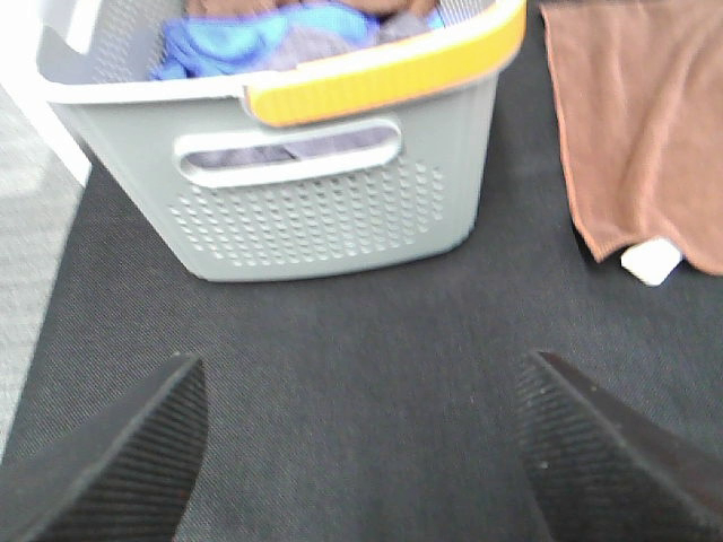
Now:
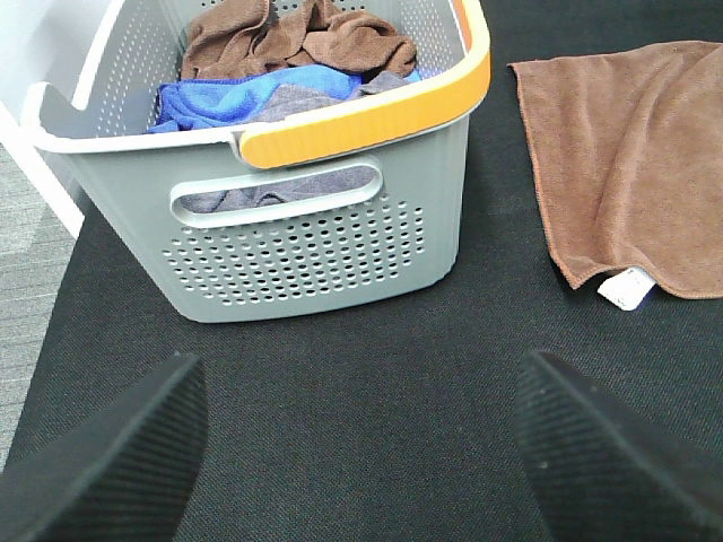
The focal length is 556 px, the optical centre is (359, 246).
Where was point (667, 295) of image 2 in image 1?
[693, 270]
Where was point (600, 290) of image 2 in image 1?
[624, 261]
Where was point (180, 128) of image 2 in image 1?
[186, 73]
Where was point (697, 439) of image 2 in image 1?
[716, 419]
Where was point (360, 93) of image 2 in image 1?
[379, 39]
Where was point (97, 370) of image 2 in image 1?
[104, 325]
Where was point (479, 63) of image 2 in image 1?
[512, 17]
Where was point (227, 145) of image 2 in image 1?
[237, 100]
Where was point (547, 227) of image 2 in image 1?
[571, 191]
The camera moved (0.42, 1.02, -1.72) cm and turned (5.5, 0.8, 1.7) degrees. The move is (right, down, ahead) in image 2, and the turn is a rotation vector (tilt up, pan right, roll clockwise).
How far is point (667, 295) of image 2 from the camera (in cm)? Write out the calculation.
Match in image 1: (693, 270)
Lens distortion: small
Corrected for the turn = (693, 270) rotated by (-5.5, -0.8, -1.7) degrees = (686, 314)
Shift in x = 686 - 667 = 19 px
Pixels from centre = 686 - 359 = 327 px
Depth = (focal length · move right - pixels from centre · move ahead) / shift = (556 · 0.42 - 327 · (-1.72)) / 19 = (233.52 - (-562.44)) / 19 = 795.96 / 19 = 41.9 cm
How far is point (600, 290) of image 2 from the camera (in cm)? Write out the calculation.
Match in image 1: (624, 261)
Lens distortion: small
Corrected for the turn = (624, 261) rotated by (-5.5, -0.8, -1.7) degrees = (617, 307)
Shift in x = 617 - 600 = 17 px
Pixels from centre = 617 - 359 = 258 px
Depth = (focal length · move right - pixels from centre · move ahead) / shift = (556 · 0.42 - 258 · (-1.72)) / 17 = (233.52 - (-443.76)) / 17 = 677.28 / 17 = 39.8 cm
